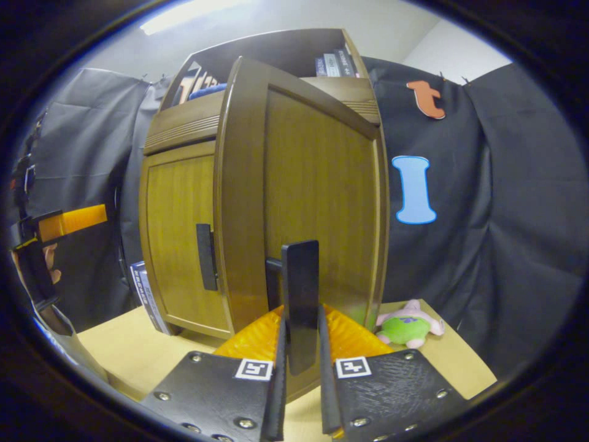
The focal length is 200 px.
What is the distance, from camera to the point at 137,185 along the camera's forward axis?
652 mm

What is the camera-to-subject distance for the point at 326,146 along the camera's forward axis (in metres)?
0.232

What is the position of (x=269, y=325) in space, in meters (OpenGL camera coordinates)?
(-0.019, -0.083, -0.121)

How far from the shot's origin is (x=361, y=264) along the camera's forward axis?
0.985 feet

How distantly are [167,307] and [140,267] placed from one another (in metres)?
0.148

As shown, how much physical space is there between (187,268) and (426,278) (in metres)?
0.857

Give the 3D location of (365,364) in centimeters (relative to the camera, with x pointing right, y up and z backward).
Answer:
(3.3, -7.7, -6.5)

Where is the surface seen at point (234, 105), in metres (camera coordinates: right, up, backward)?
(-0.054, 0.116, -0.141)

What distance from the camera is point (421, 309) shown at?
1.862 ft

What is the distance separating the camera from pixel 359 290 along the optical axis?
0.303 m

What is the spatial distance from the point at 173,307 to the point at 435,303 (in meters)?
1.024

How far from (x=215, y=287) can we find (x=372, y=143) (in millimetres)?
425

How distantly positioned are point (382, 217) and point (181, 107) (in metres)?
0.547

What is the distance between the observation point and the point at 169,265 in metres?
0.391

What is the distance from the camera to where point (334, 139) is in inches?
9.58

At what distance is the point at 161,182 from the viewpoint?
377 mm

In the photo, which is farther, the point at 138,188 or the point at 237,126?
the point at 138,188

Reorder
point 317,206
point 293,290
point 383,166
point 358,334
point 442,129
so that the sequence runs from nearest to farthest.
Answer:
point 358,334, point 293,290, point 317,206, point 383,166, point 442,129

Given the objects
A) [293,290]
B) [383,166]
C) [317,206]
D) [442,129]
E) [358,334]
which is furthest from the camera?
[442,129]

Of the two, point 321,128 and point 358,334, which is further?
point 321,128

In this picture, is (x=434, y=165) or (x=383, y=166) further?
(x=434, y=165)

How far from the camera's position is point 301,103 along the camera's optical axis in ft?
0.656

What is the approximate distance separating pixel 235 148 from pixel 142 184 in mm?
410
